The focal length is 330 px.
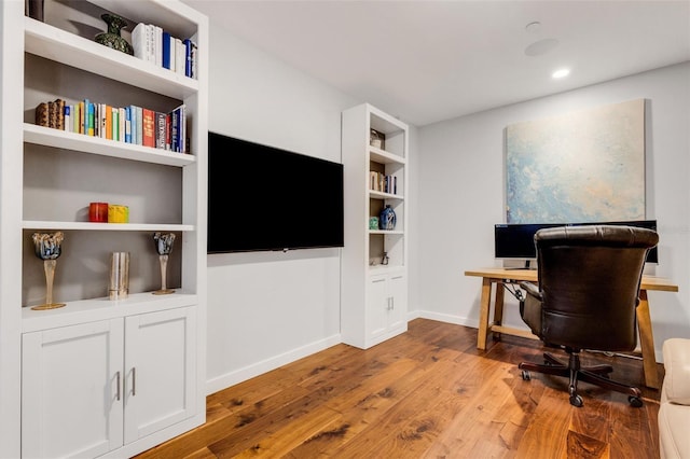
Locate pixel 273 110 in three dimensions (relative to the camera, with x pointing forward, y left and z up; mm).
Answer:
(2674, 589, 979)

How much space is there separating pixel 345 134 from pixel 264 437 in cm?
258

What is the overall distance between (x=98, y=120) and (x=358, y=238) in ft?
6.94

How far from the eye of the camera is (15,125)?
1273 millimetres

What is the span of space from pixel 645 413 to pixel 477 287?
6.43ft

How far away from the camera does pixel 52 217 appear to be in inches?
62.7

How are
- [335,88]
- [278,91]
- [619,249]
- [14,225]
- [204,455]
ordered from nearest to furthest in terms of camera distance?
[14,225] → [204,455] → [619,249] → [278,91] → [335,88]

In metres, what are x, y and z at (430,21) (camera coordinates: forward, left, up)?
(2.20, -0.58, 1.41)

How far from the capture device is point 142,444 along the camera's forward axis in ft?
5.25

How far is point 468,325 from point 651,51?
3.02m

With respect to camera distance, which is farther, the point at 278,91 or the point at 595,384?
the point at 278,91

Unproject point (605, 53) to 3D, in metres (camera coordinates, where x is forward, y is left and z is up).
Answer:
(2.59, -2.07, 1.40)

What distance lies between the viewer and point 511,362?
8.98 ft

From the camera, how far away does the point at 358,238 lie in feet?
10.2

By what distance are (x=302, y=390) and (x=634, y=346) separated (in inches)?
83.4

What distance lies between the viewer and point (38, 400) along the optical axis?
1.32 m

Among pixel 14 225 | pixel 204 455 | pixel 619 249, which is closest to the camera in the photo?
pixel 14 225

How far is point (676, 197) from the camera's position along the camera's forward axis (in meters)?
2.74

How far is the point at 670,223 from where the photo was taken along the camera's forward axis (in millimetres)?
2766

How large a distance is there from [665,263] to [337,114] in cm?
318

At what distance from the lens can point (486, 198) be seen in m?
3.79

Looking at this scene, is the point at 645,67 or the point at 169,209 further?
the point at 645,67

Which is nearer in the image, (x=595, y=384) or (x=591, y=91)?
(x=595, y=384)
